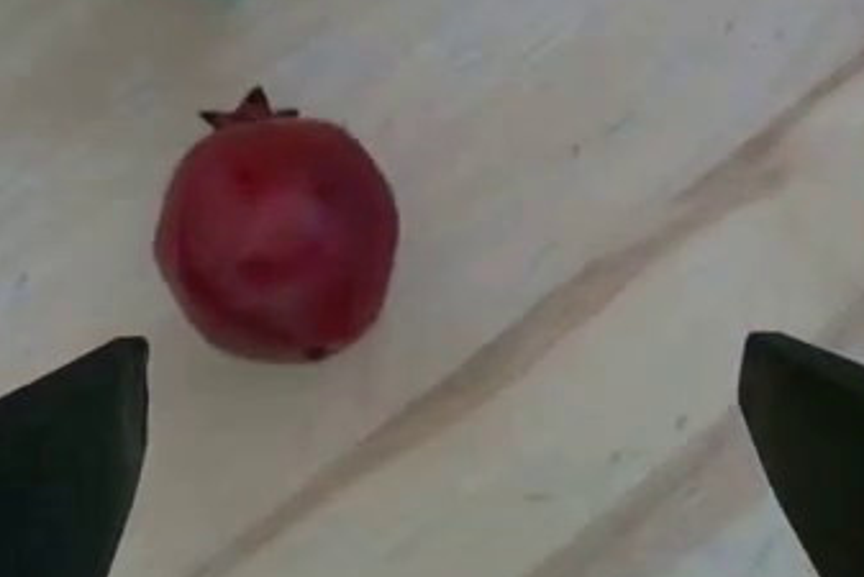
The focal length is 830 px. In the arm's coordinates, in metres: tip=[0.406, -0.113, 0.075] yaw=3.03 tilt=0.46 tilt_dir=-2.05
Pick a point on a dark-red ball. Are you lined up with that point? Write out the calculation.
Dark-red ball: pixel (278, 237)
Where the gripper would land: (371, 339)
Error right in the image ≈ -0.019 m
Error up in the image ≈ 0.019 m
Image right, in the arm's axes = (cos(yaw), sin(yaw)) = (cos(3.03), sin(3.03)) = (-0.994, 0.111)
Image up, in the arm's axes = (-sin(yaw), cos(yaw)) = (-0.111, -0.994)
Move = error right × image right + error up × image up = -0.019 × (-0.994, 0.111) + 0.019 × (-0.111, -0.994) = (0.017, -0.021) m
New position = tip + move = (0.406, -0.113) + (0.017, -0.021) = (0.423, -0.134) m
Length of the move = √(0.017² + (-0.021)²) = 0.027 m
Lined up (within 0.02 m)? 0.027 ≥ 0.02, so no
